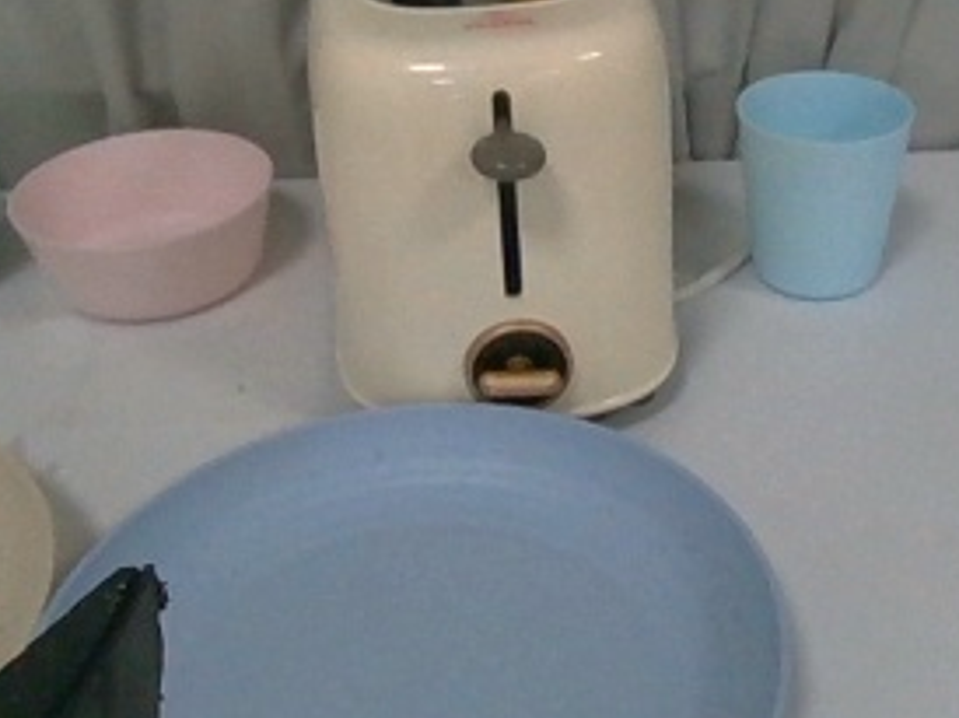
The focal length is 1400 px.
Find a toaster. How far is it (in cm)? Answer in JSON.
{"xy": [484, 124], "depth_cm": 46.7}
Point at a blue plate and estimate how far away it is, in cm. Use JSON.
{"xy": [477, 663], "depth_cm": 43.7}
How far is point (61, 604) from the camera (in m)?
0.453
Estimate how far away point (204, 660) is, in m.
0.441
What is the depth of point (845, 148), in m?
0.573
